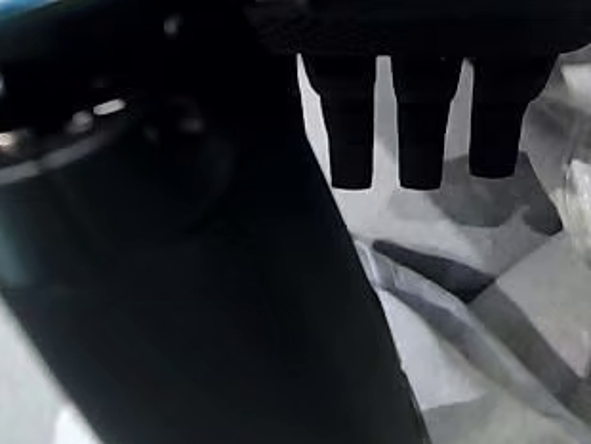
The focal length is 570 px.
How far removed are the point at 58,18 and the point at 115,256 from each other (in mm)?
25

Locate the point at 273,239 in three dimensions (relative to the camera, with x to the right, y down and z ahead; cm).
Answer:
(-0.2, 0.2, 7.0)

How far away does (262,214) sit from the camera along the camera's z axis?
0.225 ft

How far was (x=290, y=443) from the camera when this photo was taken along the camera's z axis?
8.5cm

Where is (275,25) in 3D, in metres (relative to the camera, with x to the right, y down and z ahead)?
(-0.002, -0.023, 0.066)

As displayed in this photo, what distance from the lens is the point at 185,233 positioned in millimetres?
66

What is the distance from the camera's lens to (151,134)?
0.197 ft

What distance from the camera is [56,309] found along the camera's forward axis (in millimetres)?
70

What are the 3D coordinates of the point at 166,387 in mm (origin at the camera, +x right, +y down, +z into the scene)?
(-16, 21, 78)

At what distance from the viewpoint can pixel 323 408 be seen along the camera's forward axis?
8.3 cm

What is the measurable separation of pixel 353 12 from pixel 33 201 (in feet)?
0.126

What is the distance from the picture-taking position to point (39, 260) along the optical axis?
2.58 inches

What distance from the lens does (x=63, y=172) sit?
6.0cm

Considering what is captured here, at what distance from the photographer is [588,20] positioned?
67 millimetres
